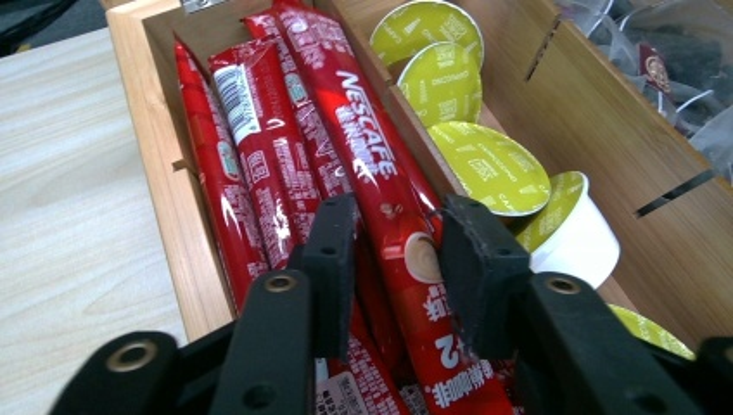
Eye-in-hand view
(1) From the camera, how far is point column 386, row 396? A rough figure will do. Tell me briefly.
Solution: 9 centimetres or so.
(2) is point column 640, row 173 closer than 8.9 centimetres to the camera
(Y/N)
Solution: N
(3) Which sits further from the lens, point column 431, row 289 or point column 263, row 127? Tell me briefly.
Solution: Farther: point column 263, row 127
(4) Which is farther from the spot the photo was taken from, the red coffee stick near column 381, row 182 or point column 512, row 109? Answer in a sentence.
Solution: Point column 512, row 109 sits farther back.
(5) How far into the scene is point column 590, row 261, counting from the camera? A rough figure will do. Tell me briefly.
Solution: Somewhere near 12 centimetres.
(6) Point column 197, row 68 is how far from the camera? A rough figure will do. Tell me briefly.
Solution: Somewhere near 12 centimetres.
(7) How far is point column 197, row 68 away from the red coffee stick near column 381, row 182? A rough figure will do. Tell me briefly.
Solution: Straight line: 7 centimetres.
